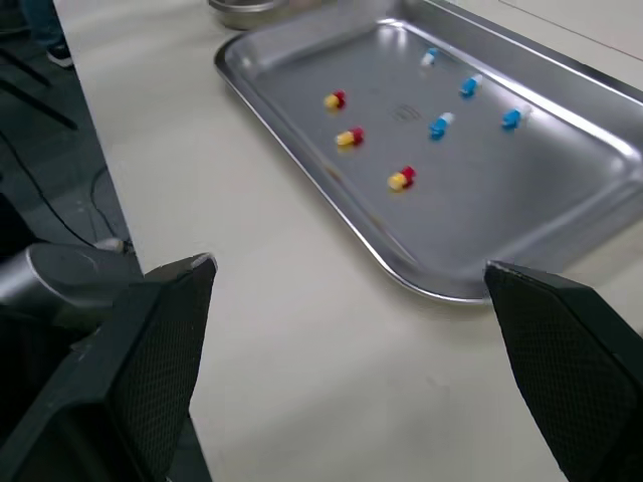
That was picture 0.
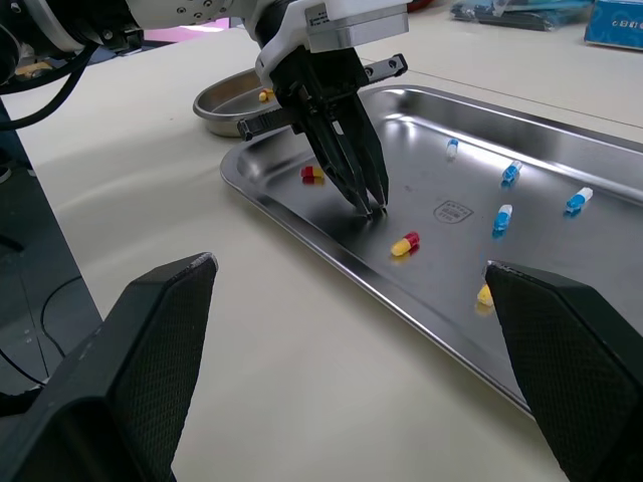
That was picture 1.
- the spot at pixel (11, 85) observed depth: 0.27 metres.
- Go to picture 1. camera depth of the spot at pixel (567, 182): 0.27 metres.
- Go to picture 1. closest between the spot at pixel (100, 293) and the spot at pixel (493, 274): The spot at pixel (493, 274).
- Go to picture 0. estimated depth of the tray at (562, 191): 0.24 metres.
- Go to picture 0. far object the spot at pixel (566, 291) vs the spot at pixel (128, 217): The spot at pixel (128, 217).
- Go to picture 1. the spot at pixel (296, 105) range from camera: 0.25 metres.
